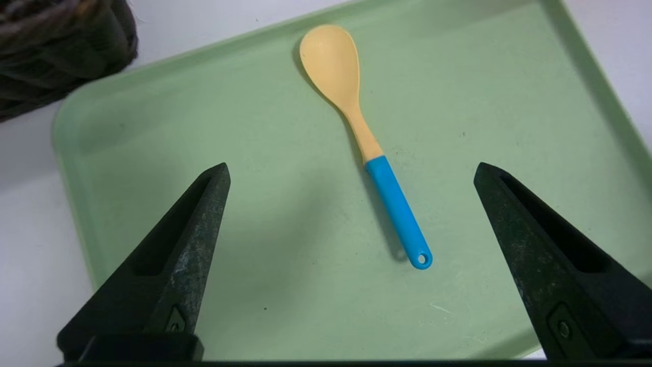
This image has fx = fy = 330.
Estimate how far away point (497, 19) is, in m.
0.27
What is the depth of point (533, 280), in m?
0.09
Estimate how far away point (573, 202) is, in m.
0.24
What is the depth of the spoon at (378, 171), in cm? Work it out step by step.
Real size ~ 18.5 cm
Edges: (316, 27), (420, 269)
Size in the image = sqrt((420 - 316)**2 + (269 - 27)**2) = 263 px
Distance = focal length * real size / size in the image = 330 * 18.5 / 263 = 23.2 cm
